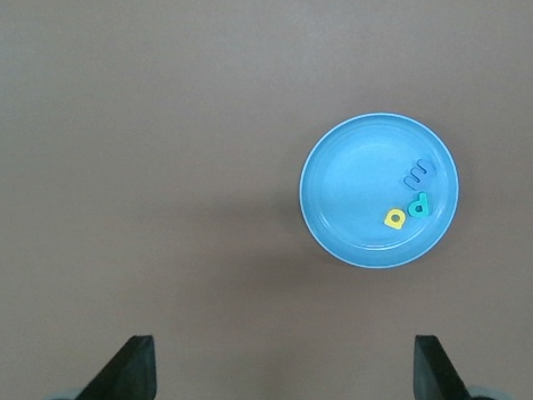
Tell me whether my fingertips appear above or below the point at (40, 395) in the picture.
Above.
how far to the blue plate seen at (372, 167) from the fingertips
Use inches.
About 16.2 inches.
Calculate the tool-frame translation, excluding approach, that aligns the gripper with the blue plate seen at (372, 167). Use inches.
Right 3.3 inches / up 1.6 inches.
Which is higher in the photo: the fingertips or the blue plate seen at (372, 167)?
The blue plate seen at (372, 167).
